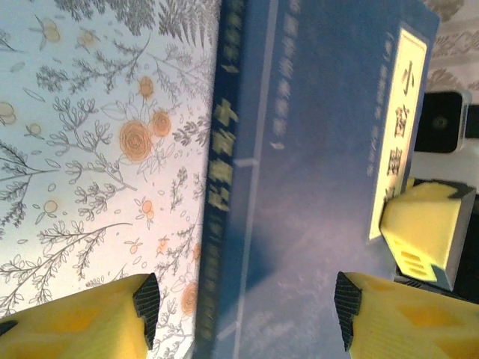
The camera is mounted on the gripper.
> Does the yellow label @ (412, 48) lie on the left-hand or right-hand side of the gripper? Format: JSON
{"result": "right"}
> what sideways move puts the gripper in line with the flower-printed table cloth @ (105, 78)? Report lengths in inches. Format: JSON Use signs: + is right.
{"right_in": -4.7}
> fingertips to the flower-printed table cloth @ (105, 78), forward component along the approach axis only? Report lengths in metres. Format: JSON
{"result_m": 0.190}
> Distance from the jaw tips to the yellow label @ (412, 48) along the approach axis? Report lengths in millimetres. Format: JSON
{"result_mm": 69}
